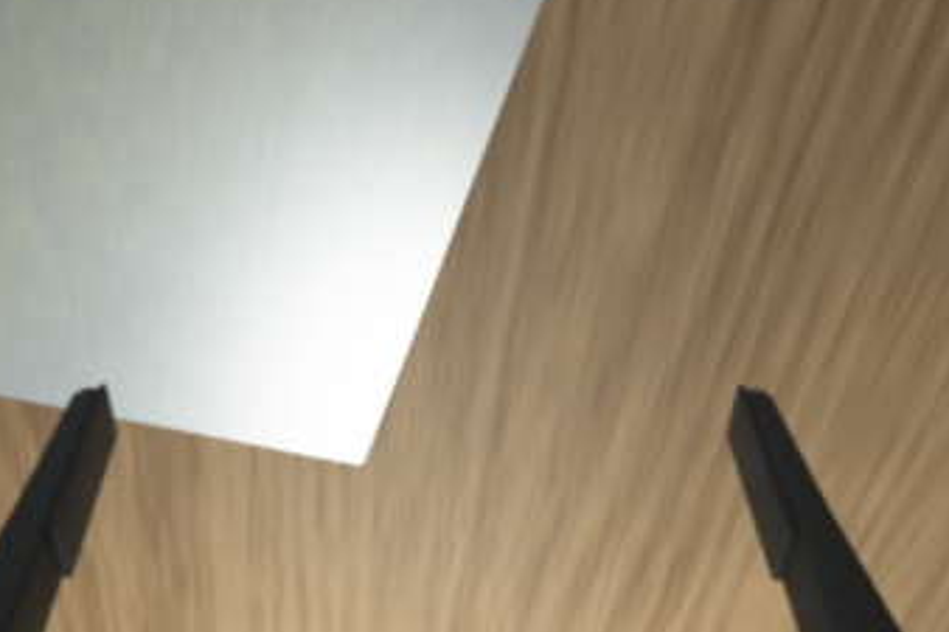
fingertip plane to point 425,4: 137 millimetres
